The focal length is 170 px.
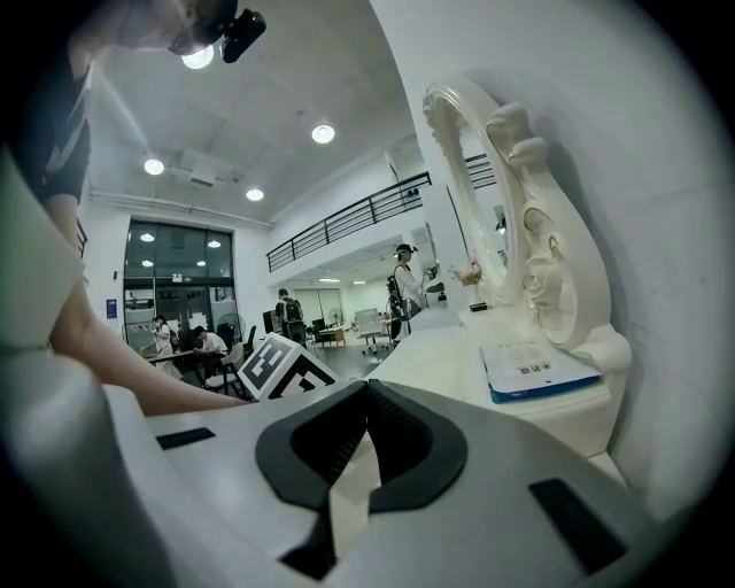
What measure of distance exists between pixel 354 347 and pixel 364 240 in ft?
8.307

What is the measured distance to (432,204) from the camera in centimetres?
139.3

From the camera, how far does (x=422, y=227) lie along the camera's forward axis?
11.083 feet

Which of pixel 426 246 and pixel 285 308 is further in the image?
pixel 426 246

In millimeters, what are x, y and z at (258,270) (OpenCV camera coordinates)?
(-3714, -748, 5286)

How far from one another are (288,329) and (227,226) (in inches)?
185.06

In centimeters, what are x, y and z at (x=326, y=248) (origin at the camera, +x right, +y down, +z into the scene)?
(-112.8, -118.2, 451.8)

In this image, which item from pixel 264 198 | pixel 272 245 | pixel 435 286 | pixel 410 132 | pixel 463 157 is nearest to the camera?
pixel 463 157

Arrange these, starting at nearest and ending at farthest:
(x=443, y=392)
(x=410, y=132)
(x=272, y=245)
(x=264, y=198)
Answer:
(x=443, y=392)
(x=410, y=132)
(x=264, y=198)
(x=272, y=245)

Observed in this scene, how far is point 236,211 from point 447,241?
647.4 centimetres

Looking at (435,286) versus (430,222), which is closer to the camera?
(430,222)

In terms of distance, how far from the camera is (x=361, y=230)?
13.298ft

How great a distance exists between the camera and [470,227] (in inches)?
24.25

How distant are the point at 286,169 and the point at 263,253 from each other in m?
2.965

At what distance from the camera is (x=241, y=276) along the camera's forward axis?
4786 mm

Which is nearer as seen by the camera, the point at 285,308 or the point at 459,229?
the point at 459,229

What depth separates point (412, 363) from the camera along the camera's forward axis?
502 millimetres

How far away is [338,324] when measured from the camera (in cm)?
514.8

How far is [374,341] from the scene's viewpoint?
10.800 ft

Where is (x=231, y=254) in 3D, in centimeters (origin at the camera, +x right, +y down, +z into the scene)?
(-448.4, -124.9, 474.1)

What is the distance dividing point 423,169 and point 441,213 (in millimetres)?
3377

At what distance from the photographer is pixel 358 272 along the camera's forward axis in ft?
16.870

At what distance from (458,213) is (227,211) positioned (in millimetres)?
6616
